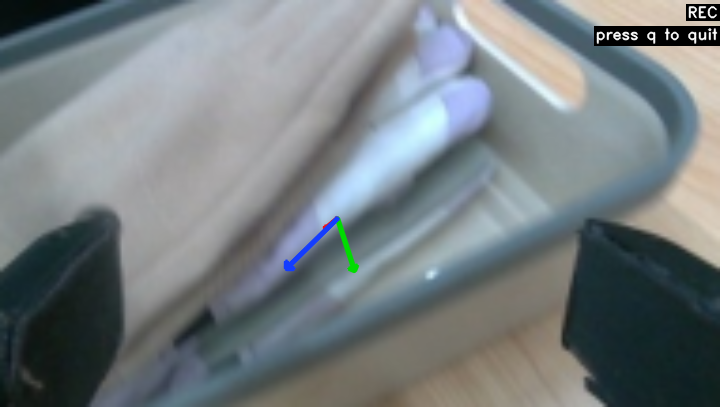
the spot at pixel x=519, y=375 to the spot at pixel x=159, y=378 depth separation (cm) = 5
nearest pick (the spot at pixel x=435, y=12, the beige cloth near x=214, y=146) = beige cloth near x=214, y=146
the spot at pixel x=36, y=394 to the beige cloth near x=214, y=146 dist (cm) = 16
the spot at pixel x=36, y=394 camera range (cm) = 6
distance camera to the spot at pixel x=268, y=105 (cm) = 23
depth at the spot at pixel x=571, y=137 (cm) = 25
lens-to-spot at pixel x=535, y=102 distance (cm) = 26
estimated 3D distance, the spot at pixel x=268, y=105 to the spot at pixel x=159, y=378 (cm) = 11
